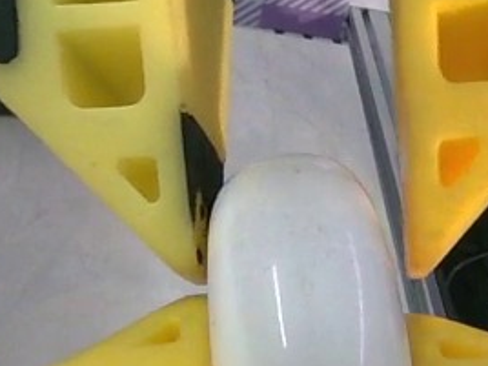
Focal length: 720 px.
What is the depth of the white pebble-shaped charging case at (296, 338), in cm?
7.0
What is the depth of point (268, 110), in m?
0.570
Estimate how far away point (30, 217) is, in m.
0.423
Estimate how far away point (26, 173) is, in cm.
45.1
